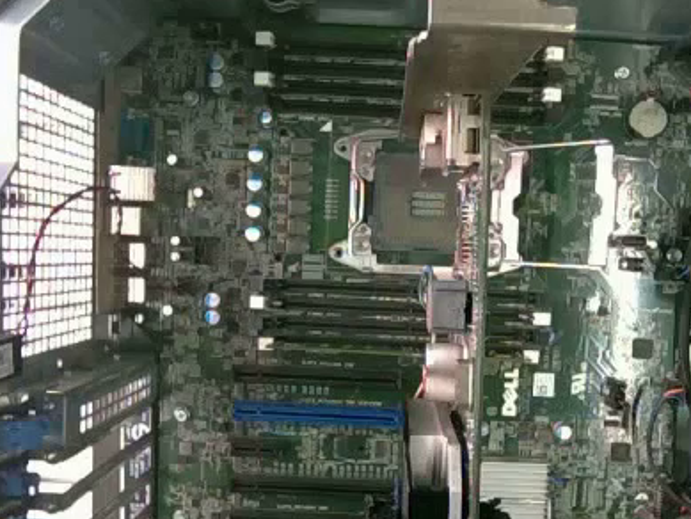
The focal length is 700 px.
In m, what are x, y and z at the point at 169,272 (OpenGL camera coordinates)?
(-0.096, -0.008, -0.396)

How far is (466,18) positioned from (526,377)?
0.298 meters

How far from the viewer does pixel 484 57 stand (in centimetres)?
11.9

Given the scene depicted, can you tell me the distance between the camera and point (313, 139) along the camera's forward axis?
38.7cm

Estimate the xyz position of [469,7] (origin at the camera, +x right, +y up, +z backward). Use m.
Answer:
(0.019, 0.037, -0.106)

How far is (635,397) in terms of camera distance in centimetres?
37.0

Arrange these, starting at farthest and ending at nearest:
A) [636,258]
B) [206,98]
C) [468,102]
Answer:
1. [206,98]
2. [636,258]
3. [468,102]

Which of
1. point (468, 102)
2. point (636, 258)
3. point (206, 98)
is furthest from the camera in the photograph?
point (206, 98)

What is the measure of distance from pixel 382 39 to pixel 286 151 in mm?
78

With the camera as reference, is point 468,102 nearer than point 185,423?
Yes

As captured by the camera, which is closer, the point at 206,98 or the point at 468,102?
the point at 468,102

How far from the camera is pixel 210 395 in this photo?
396mm

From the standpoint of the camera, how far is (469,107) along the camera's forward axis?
140 mm

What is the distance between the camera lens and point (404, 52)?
37.7cm

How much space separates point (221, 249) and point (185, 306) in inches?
1.49

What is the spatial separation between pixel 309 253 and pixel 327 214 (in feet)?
0.076

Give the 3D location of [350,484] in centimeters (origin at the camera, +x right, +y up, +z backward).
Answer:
(0.3, -12.6, -38.5)

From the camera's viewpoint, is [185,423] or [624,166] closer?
[624,166]

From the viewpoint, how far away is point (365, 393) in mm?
384

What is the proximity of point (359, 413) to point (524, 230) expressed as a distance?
5.32 inches

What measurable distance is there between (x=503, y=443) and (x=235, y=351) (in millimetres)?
158

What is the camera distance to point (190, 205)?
1.292ft

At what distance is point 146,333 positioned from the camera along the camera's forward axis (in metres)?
0.398
